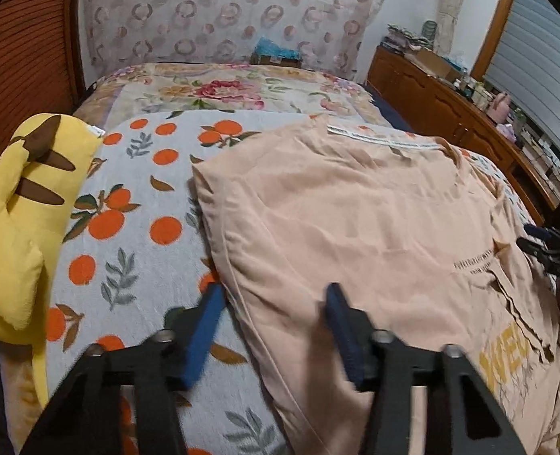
The peach T-shirt at x=360, y=220 is at a depth of 6.7 inches.
For the spot at x=132, y=83 versus the spot at x=291, y=275, closer to the camera is the spot at x=291, y=275.
Of the spot at x=268, y=19 and the spot at x=383, y=62, the more distant from the viewpoint is the spot at x=383, y=62.
The vector from the spot at x=283, y=177 to the peach T-shirt at x=360, y=220 has a length of 2.5 inches.
Looking through the camera, the spot at x=415, y=127 is about 59.0 inches away.
The distance from the camera to the spot at x=283, y=177 is 6.9 inches.
By my estimate, the spot at x=193, y=190 is 6.5 inches from the camera.
